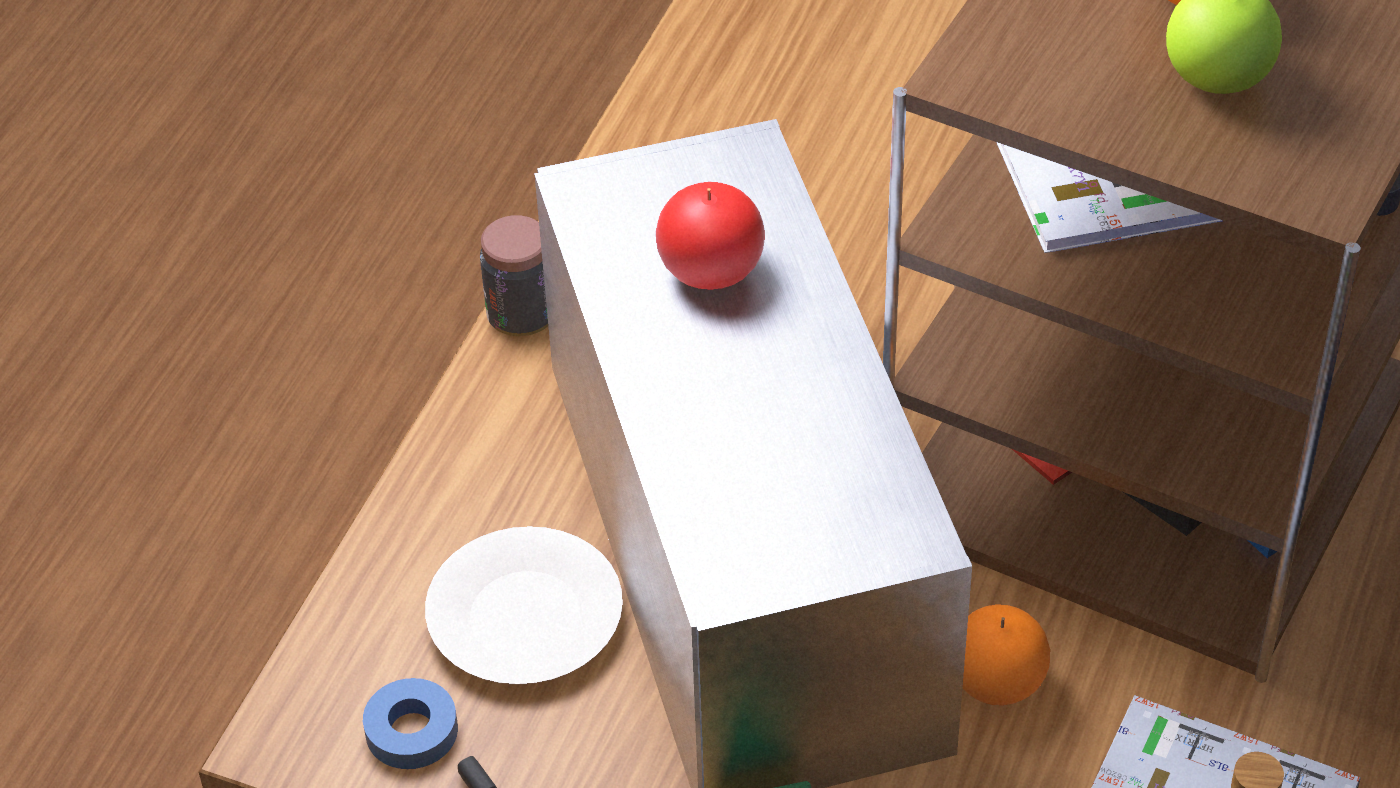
The jar at x=514, y=276 sits 2.32 m from the camera.
The plate at x=523, y=605 sits 2.19 m from the camera.
The spot at pixel x=791, y=419 sits 2.01 m from the camera.
The spot at pixel x=1335, y=348 sits 1.85 m from the camera.
The spot at pixel x=447, y=718 sits 2.10 m from the camera.
The spot at pixel x=641, y=547 sits 2.05 m from the camera.
